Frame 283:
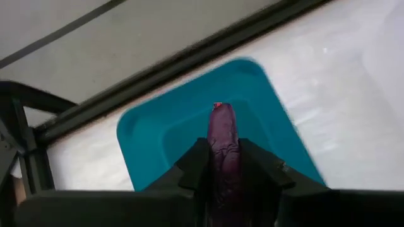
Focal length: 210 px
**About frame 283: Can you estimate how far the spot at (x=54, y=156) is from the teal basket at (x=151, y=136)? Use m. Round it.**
0.14 m

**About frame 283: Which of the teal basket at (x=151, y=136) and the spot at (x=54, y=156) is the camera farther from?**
the spot at (x=54, y=156)

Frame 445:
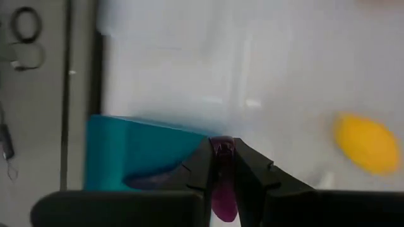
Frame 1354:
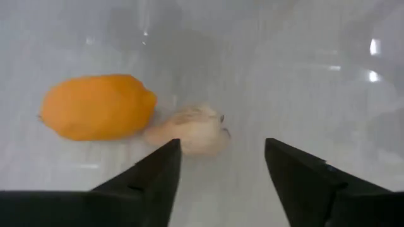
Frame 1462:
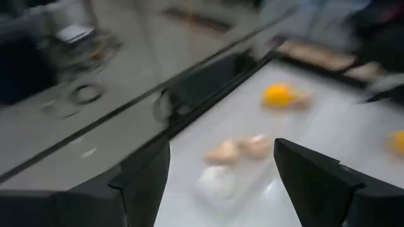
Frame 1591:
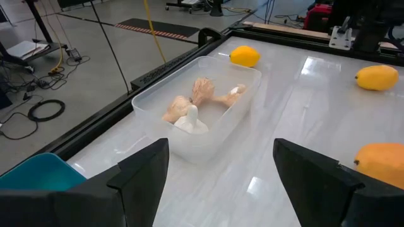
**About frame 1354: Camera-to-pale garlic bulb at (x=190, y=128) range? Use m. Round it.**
0.14 m

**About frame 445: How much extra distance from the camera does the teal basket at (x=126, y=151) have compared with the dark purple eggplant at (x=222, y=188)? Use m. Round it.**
0.23 m

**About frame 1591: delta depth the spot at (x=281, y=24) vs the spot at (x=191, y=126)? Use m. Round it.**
3.16 m

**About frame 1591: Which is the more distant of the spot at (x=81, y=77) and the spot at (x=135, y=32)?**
the spot at (x=135, y=32)

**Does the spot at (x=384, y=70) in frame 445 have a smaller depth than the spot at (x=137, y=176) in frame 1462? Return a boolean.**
false

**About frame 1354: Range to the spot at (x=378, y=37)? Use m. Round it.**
0.22 m

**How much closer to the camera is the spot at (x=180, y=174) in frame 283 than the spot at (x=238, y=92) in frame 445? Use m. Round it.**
0.21 m

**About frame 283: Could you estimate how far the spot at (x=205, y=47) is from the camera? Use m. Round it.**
0.22 m

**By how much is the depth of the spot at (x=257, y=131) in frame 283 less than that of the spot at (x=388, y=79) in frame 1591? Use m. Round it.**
0.18 m

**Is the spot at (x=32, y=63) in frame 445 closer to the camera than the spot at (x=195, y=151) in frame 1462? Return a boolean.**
false

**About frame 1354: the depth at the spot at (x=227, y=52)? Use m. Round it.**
0.19 m

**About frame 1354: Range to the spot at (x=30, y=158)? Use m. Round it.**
0.15 m

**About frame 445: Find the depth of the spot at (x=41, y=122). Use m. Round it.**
1.65 m

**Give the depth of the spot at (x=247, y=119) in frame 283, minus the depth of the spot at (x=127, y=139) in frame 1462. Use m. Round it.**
-1.33 m

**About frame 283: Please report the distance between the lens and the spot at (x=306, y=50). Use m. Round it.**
0.22 m

